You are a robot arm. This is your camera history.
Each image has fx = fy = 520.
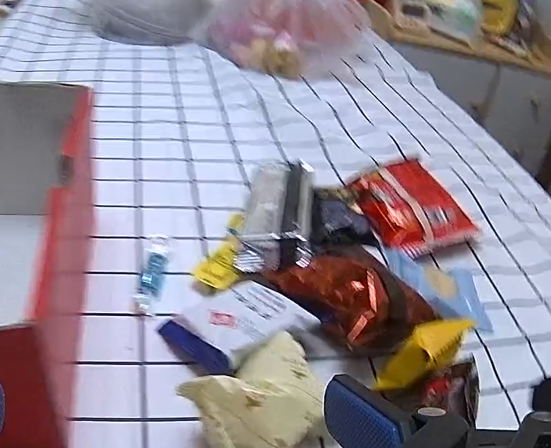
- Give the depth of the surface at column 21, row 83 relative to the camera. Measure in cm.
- About 30.9 centimeters
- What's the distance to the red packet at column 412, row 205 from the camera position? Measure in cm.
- About 42.6 centimeters
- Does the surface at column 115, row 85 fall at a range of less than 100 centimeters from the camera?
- Yes
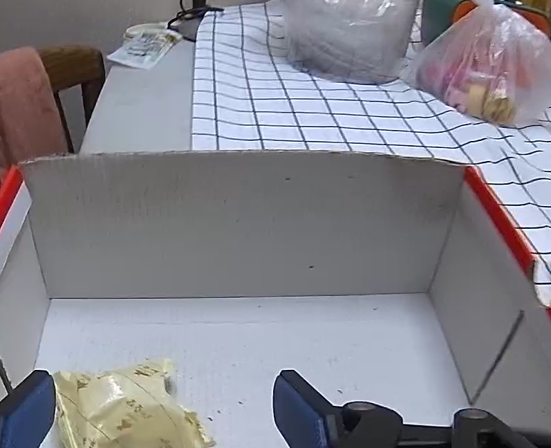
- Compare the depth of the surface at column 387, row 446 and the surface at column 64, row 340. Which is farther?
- The surface at column 64, row 340
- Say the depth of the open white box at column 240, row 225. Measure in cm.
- About 31.7 centimeters
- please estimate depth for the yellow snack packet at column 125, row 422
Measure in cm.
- About 22.0 centimeters
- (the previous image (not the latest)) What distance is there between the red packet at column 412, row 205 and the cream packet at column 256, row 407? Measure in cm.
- About 25.7 centimeters
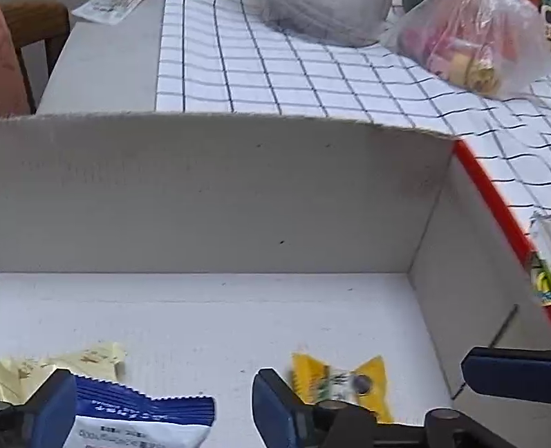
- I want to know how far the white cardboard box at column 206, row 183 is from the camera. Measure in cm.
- About 27.9 centimeters
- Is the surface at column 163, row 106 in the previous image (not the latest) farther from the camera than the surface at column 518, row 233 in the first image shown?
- Yes
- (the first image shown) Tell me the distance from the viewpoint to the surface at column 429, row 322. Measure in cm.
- About 30.8 centimeters
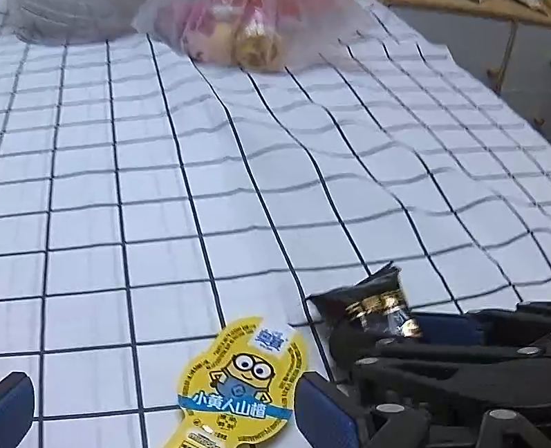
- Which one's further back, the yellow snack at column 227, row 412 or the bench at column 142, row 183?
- The bench
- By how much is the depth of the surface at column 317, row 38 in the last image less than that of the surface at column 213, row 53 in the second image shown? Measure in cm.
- 24.0 centimeters
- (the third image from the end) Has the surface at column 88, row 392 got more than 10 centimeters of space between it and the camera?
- Yes
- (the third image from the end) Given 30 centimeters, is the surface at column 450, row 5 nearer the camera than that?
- No
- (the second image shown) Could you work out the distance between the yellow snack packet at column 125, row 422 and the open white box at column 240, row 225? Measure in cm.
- About 14.1 centimeters
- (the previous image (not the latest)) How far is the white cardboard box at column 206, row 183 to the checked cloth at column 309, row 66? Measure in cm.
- About 37.1 centimeters
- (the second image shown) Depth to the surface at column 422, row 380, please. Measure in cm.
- About 30.7 centimeters
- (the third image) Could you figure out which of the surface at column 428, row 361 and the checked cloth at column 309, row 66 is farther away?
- The checked cloth at column 309, row 66
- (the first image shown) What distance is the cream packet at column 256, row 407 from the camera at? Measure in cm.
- About 22.2 centimeters
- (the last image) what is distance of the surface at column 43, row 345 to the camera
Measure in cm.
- About 23.7 centimeters
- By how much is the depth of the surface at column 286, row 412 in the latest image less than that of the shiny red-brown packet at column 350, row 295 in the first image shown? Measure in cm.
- 7.9 centimeters
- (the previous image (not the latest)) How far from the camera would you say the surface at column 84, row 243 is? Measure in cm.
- About 28.8 centimeters
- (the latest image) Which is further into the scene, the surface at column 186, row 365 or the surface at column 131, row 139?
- The surface at column 131, row 139
